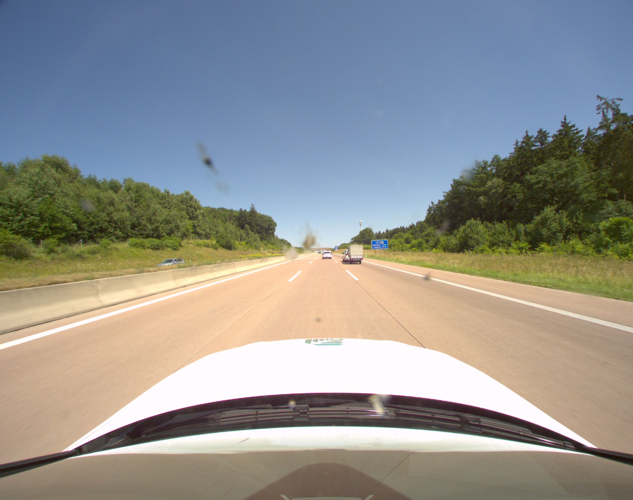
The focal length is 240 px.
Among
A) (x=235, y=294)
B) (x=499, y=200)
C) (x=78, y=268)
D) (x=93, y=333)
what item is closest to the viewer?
(x=93, y=333)

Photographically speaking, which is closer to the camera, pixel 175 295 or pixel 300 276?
pixel 175 295

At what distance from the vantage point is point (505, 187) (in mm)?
58811

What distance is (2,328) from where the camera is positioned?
4.71 metres

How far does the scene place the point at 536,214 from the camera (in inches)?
1495

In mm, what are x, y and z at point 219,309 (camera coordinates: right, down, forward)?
(-2711, 1614, 6328)

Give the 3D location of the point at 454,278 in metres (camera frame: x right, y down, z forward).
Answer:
(6.92, 1.51, 12.25)

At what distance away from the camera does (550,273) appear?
12462mm

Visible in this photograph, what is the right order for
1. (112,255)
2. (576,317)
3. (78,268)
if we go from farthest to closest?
(112,255) > (78,268) > (576,317)

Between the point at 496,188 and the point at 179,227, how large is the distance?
270 feet

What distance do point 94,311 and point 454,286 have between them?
1197cm

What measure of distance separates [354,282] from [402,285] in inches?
88.2

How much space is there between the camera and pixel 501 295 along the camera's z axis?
769 cm

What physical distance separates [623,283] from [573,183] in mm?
39464

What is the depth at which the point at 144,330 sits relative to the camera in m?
4.74

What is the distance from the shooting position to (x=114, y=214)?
149 ft

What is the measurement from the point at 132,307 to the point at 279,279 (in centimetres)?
679

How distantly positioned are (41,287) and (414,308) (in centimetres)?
902

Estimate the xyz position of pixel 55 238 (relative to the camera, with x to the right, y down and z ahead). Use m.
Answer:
(-36.84, -1.40, 32.91)

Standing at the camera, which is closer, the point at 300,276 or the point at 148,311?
the point at 148,311

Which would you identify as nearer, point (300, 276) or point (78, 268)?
point (300, 276)

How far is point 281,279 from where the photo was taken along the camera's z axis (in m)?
12.8

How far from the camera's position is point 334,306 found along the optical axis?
663 cm
